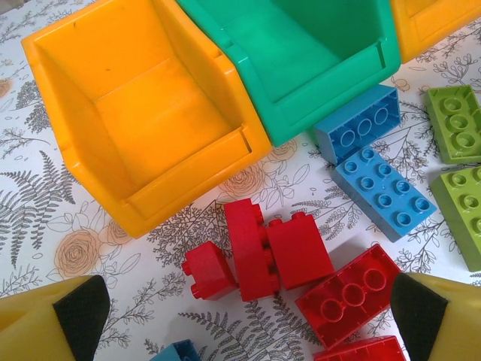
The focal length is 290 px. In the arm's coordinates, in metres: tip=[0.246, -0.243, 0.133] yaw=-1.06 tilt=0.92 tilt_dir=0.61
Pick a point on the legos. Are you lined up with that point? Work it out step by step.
Legos: at (383, 187)
Going straight down, the gripper lands at: (271, 307)
Gap right in the picture ≈ 0.082 m
Gap up in the picture ≈ 0.073 m
Picture right, in the arm's axes = (cos(yaw), sin(yaw)) = (cos(-1.06), sin(-1.06)) = (0.489, -0.872)
Picture up, in the arm's axes = (-sin(yaw), cos(yaw)) = (0.872, 0.489)
Move = gap right × picture right + gap up × picture up = 0.082 × (0.489, -0.872) + 0.073 × (0.872, 0.489) = (0.104, -0.036) m
New position = tip + move = (0.246, -0.243) + (0.104, -0.036) = (0.350, -0.279) m
Distance to move = √(0.104² + (-0.036)²) = 0.110 m
Lined up (within 0.02 m)? 0.110 ≥ 0.02, so no
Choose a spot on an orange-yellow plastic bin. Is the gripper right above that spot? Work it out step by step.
Orange-yellow plastic bin: at (75, 112)
Going straight down, the gripper lands at: (271, 307)
Gap right in the picture ≈ -0.139 m
Gap up in the picture ≈ 0.135 m
Picture right, in the arm's axes = (cos(yaw), sin(yaw)) = (cos(-1.06), sin(-1.06)) = (0.489, -0.872)
Picture up, in the arm's axes = (-sin(yaw), cos(yaw)) = (0.872, 0.489)
Move = gap right × picture right + gap up × picture up = -0.139 × (0.489, -0.872) + 0.135 × (0.872, 0.489) = (0.050, 0.187) m
New position = tip + move = (0.246, -0.243) + (0.050, 0.187) = (0.296, -0.056) m
Distance to move = √(0.050² + 0.187²) = 0.194 m
Lined up (within 0.02 m)? 0.194 ≥ 0.02, so no
